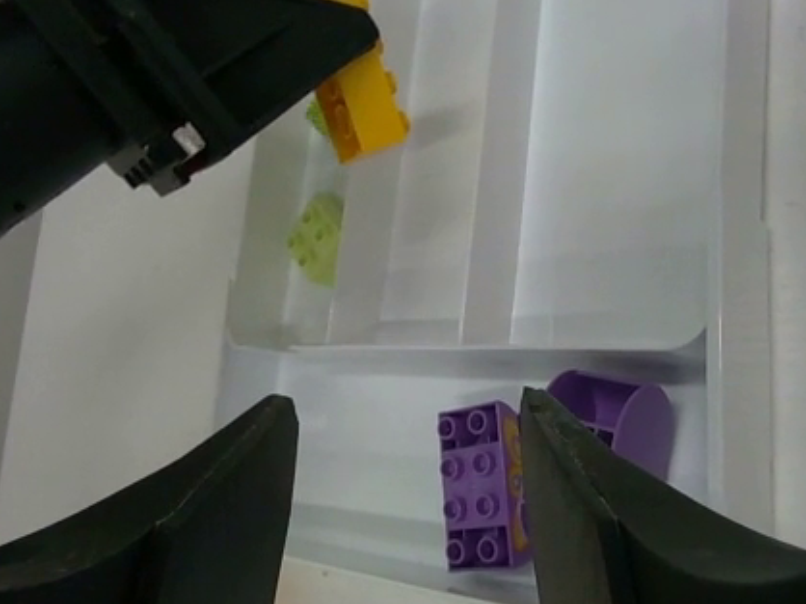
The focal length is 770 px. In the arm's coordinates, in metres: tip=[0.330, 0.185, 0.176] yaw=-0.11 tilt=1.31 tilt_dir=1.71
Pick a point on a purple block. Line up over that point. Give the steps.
Purple block: pixel (479, 439)
Spot straight below the gripper: (723, 476)
Gap right in the image ~ -0.087 m
Gap up in the image ~ 0.021 m
Image right, in the arm's axes = (cos(yaw), sin(yaw)) = (cos(-0.11), sin(-0.11)) = (0.994, -0.110)
Image up, in the arm's axes = (-sin(yaw), cos(yaw)) = (0.110, 0.994)
Move = gap right * image right + gap up * image up = -0.087 * (0.994, -0.110) + 0.021 * (0.110, 0.994) = (-0.084, 0.030) m
New position = tip + move = (0.330, 0.185) + (-0.084, 0.030) = (0.246, 0.215) m
Length of the move = sqrt((-0.084)**2 + 0.030**2) = 0.089 m
Already lined up (within 0.02 m)? 0.089 >= 0.02, so no
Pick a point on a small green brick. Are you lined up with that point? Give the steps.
Small green brick: pixel (317, 232)
Spot straight below the gripper: (723, 476)
Gap right in the image ~ -0.177 m
Gap up in the image ~ 0.135 m
Image right, in the arm's axes = (cos(yaw), sin(yaw)) = (cos(-0.11), sin(-0.11)) = (0.994, -0.110)
Image up, in the arm's axes = (-sin(yaw), cos(yaw)) = (0.110, 0.994)
Move = gap right * image right + gap up * image up = -0.177 * (0.994, -0.110) + 0.135 * (0.110, 0.994) = (-0.161, 0.154) m
New position = tip + move = (0.330, 0.185) + (-0.161, 0.154) = (0.169, 0.339) m
Length of the move = sqrt((-0.161)**2 + 0.154**2) = 0.223 m
Lined up (within 0.02 m)? 0.223 >= 0.02, so no
